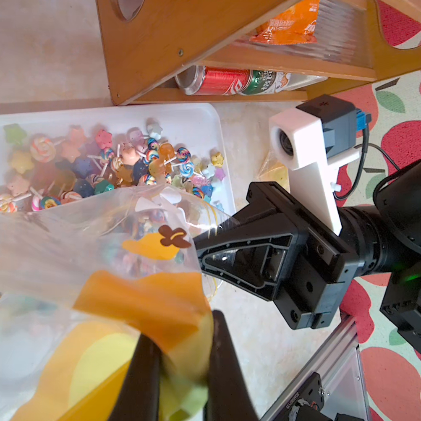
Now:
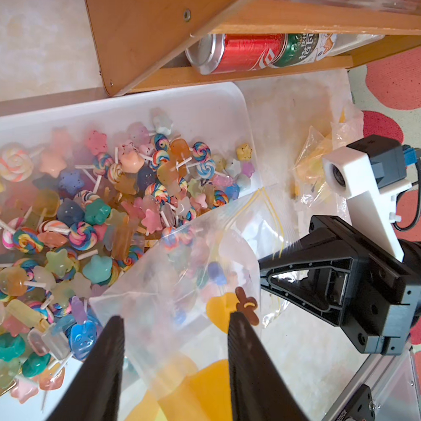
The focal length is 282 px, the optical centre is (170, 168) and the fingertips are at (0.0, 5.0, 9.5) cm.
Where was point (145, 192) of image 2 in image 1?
[139, 180]
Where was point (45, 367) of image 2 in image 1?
[55, 311]
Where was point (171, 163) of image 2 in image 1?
[160, 160]
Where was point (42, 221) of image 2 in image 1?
[62, 192]
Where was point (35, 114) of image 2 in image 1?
[59, 113]
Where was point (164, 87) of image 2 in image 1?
[157, 102]
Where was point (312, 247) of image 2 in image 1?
[250, 223]
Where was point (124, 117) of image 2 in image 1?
[125, 122]
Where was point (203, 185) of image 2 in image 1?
[184, 182]
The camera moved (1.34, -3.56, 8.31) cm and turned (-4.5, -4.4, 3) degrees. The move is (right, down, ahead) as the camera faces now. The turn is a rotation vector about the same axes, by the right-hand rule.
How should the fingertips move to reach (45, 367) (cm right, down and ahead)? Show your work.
Match in image 1: (55, 311)
Lens distortion: small
Without the rotation = (55, 311) rotated by (4.5, 4.4, -3) degrees = (90, 286)
Parallax in y = 286 − 367 = -81 px
Pixels from centre = 286 − 168 = 118 px
Depth = (focal length × move down − pixels from centre × move ahead) ÷ parallax = (282 × (-3.56) − 118 × 8.31) ÷ (-81) = (-1003.92 − 980.58) ÷ (-81) = -1984.5 ÷ (-81) = 24.5 cm
Right of the camera ≈ -10.9 cm
Down from the camera ≈ 16.3 cm
Offset = (right, down, depth) − fingertips = (-10.9, 16.3, 24.5) − (0.0, 5.0, 9.5) = (-10.9, 11.3, 15.0) cm
Would the fingertips close on that exact spot? no
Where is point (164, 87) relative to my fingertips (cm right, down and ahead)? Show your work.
Match in image 1: (157, 102)
Lens distortion: small, but non-square pixels can throw off triangulation
Estimated depth ≈ 31.2 cm
Right of the camera ≈ -0.7 cm
Down from the camera ≈ -8.4 cm
Offset = (right, down, depth) − fingertips = (-0.7, -8.4, 31.2) − (0.0, 5.0, 9.5) = (-0.7, -13.4, 21.7) cm
Would the fingertips close on that exact spot? no
